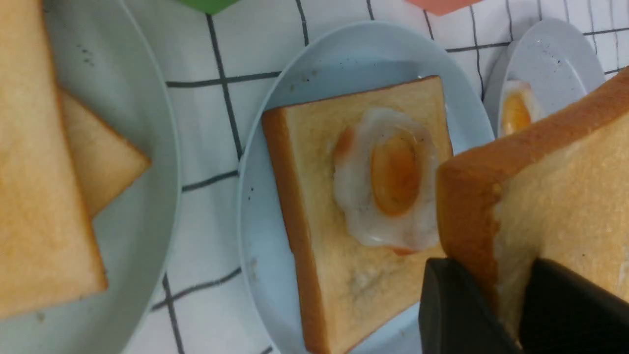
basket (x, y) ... basket not visible
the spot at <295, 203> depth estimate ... 20.3 centimetres
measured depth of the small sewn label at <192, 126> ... no small sewn label visible
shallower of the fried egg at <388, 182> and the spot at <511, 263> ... the spot at <511, 263>
